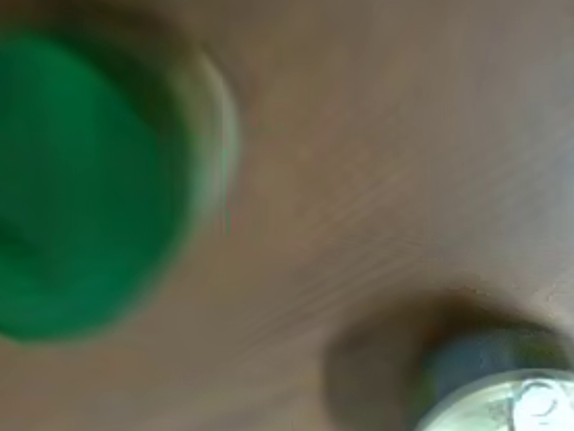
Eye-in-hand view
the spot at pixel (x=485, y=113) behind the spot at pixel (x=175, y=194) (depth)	0.070 m
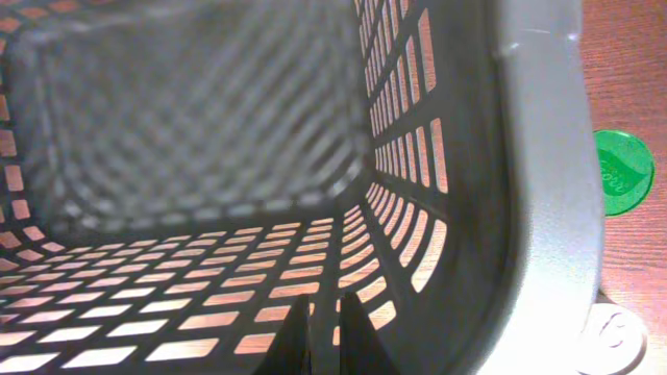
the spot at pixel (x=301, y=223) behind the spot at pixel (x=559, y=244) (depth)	0.254 m
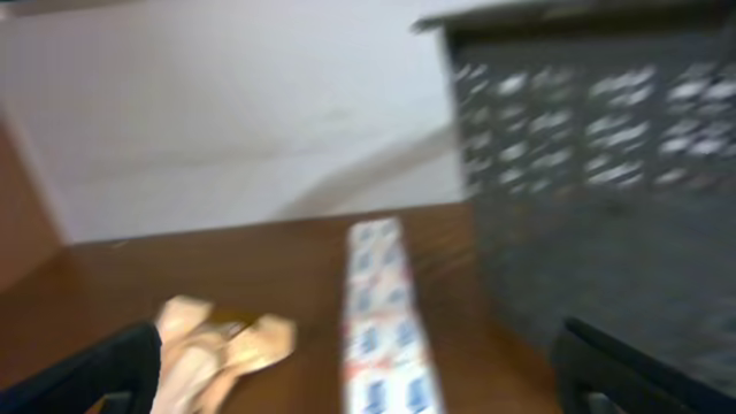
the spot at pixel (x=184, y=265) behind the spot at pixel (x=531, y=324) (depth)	0.234 m
